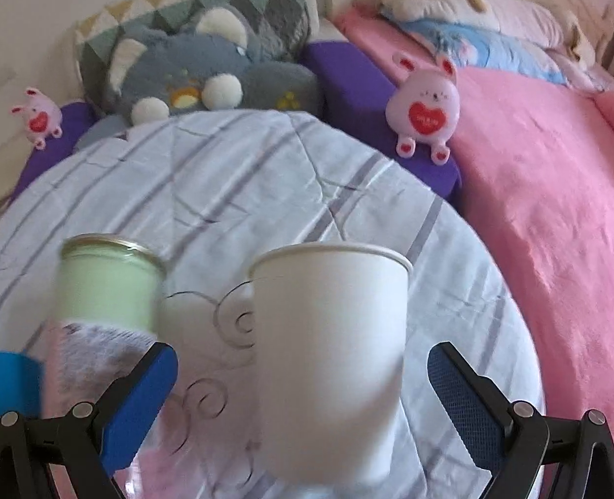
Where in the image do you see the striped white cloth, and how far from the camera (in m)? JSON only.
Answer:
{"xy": [229, 190], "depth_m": 0.210}

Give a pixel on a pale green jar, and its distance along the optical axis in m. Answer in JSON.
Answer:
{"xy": [110, 279], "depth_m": 0.116}

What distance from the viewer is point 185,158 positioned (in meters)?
0.231

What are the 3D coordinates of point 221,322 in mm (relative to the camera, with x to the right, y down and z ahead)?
(-47, 41, 162)

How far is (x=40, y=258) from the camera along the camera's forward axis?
7.28 inches

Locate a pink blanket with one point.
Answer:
(579, 229)

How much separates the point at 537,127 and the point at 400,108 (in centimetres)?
40.4

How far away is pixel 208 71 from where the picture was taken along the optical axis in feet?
1.915

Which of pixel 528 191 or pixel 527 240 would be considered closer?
pixel 527 240

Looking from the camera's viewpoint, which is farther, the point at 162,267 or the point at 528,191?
the point at 528,191

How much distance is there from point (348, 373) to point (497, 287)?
13.6 centimetres

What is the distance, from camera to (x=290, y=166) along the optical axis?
221mm

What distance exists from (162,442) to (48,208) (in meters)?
0.241

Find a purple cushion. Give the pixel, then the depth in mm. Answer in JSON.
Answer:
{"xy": [357, 81], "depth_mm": 535}

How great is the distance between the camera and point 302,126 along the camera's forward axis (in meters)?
0.249

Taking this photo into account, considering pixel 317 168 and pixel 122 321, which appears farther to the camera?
pixel 317 168

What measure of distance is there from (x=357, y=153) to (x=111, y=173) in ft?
0.710

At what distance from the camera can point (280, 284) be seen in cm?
10.7

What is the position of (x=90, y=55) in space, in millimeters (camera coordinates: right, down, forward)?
(-594, -546, 551)

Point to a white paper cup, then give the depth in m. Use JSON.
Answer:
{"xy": [330, 358], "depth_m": 0.097}

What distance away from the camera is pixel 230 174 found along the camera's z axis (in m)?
0.218

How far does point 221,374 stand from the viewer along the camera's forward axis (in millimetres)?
147
